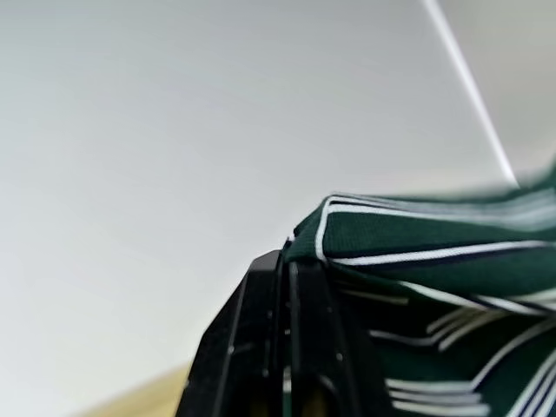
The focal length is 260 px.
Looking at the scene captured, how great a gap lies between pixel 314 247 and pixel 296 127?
54.5 cm

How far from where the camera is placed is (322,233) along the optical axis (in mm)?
80

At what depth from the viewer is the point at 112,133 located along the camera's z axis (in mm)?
467

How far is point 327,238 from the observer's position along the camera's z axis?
84 millimetres

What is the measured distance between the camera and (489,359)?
11.1 cm

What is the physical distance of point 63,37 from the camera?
1.462 feet

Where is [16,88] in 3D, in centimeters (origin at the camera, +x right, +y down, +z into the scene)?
(-43.0, -22.3, 41.7)

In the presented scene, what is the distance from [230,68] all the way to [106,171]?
0.32 m

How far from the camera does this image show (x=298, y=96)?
582 millimetres

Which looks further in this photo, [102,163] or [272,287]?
[102,163]

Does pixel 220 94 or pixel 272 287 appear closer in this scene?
pixel 272 287

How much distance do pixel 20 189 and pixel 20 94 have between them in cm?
15.7

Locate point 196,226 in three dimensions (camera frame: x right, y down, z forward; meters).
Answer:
(-0.162, 0.002, 0.503)

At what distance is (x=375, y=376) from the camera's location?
0.177 feet

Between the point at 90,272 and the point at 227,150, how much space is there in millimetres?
322

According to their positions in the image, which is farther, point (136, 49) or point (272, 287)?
point (136, 49)

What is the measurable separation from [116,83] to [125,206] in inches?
8.78

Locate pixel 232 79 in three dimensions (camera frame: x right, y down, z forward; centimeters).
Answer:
(-10.0, -30.0, 54.2)

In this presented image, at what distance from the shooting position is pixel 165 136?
494 millimetres

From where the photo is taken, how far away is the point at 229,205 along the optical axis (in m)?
0.53

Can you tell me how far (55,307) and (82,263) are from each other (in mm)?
77
